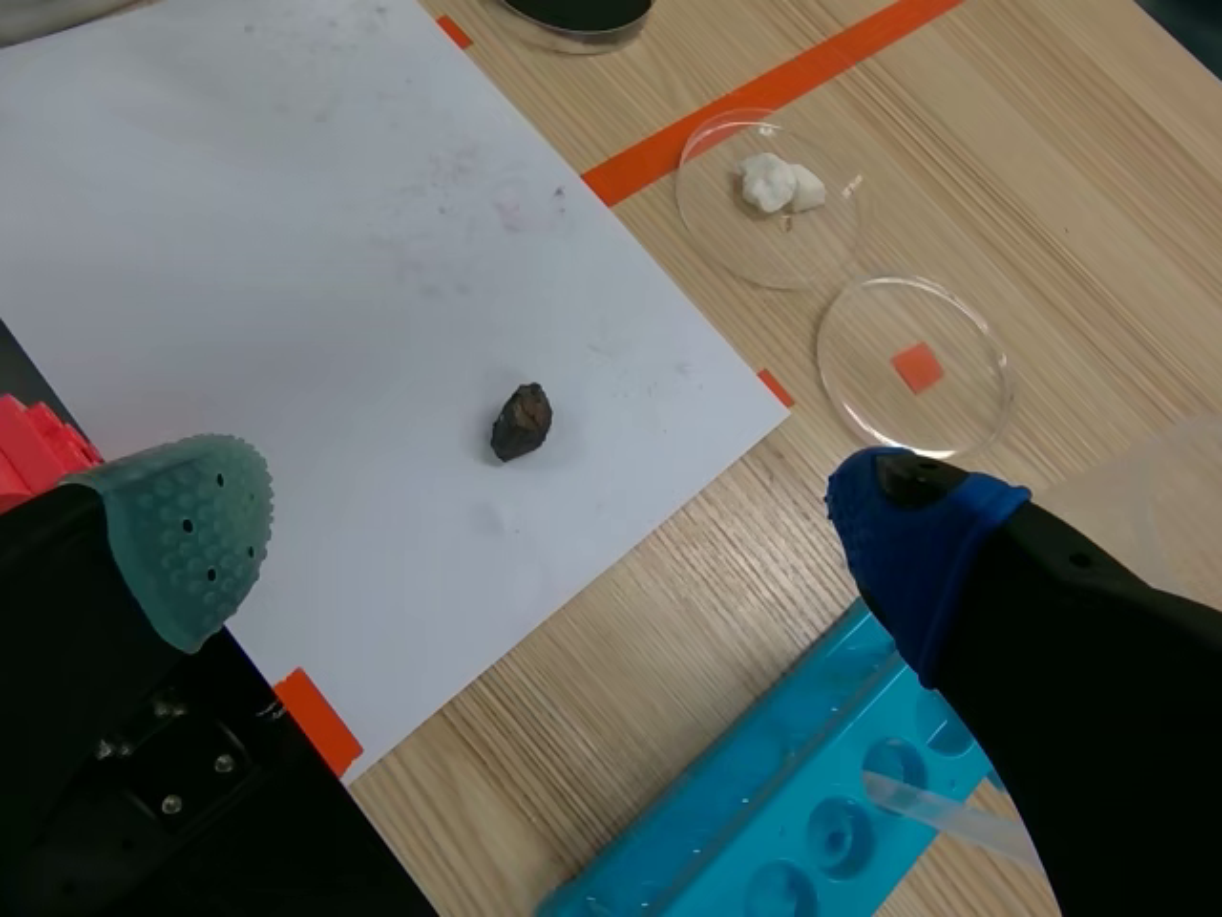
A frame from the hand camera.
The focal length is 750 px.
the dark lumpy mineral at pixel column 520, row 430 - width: 0.017 metres.
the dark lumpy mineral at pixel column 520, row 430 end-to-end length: 0.028 metres.
